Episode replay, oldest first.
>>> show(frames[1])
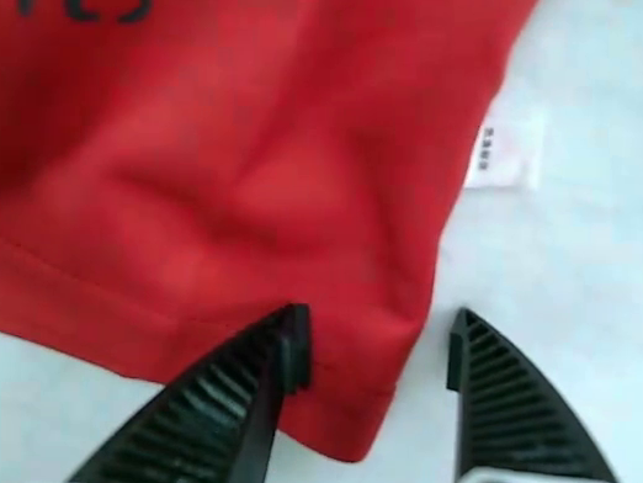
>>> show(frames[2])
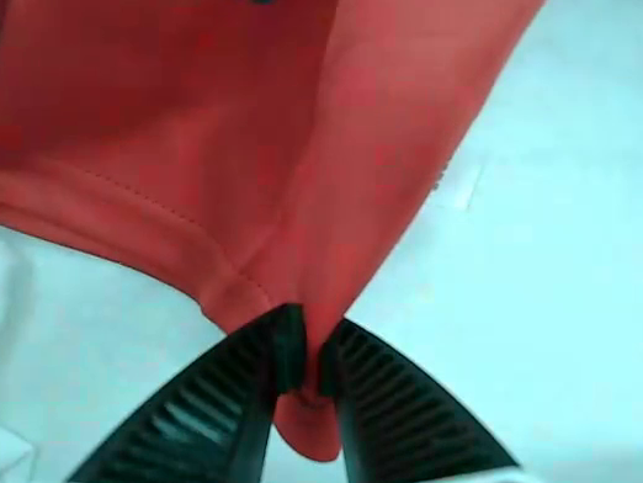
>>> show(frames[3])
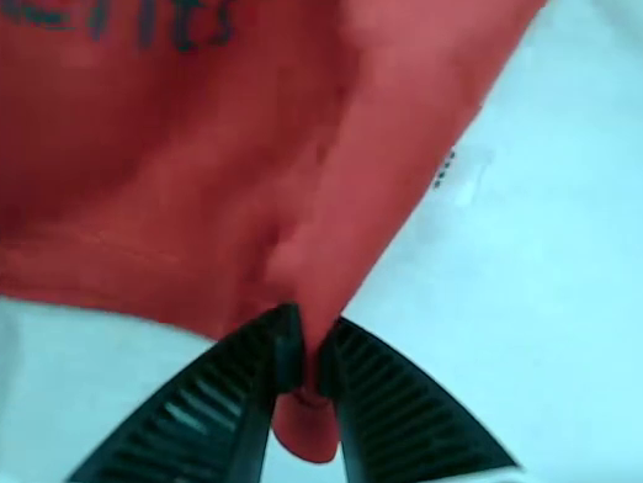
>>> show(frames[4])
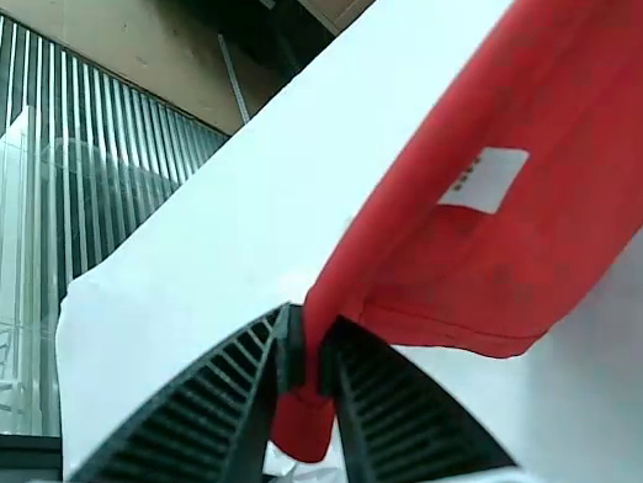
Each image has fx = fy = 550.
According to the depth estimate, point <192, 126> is 1.411 metres from the camera.
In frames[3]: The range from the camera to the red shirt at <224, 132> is 0.142 metres.
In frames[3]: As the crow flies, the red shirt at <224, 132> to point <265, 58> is 0.021 metres.
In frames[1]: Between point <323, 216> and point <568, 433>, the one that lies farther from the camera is point <323, 216>.
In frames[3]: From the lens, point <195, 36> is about 0.133 metres away.
